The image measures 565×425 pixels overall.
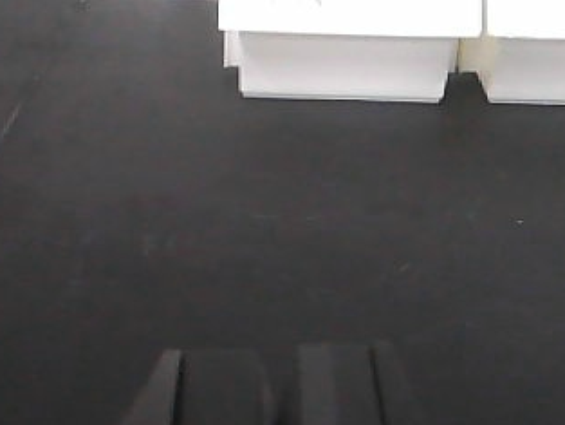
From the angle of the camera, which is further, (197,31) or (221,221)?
(197,31)

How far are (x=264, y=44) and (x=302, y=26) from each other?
0.103 ft

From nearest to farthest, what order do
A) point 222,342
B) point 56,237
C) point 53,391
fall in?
point 53,391
point 222,342
point 56,237

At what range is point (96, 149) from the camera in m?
0.503

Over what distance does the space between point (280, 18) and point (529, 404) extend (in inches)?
10.95

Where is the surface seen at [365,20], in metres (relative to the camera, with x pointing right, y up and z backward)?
(0.049, 0.113, -0.524)

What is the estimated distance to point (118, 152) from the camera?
0.502m

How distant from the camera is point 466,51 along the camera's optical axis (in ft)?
1.927

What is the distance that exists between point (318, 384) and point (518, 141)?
1.486 feet

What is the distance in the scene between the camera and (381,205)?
1.517 ft

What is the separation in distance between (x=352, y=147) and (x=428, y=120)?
63mm

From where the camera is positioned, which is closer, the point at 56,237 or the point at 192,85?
the point at 56,237

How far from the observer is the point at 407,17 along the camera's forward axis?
1.722 feet

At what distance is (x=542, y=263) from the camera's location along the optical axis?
425 mm

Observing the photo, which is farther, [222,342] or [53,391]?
[222,342]

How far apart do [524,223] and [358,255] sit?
93 mm

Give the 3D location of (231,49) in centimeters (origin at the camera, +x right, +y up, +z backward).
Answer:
(-3.3, 10.9, -59.0)

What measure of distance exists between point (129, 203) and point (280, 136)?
4.33 inches

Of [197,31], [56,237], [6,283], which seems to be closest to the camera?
[6,283]

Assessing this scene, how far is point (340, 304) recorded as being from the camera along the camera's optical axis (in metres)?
0.391

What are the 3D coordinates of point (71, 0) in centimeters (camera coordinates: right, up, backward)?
(-17.1, 17.2, -72.0)

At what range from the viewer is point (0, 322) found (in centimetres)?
37.2

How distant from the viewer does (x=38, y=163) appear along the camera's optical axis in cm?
48.9
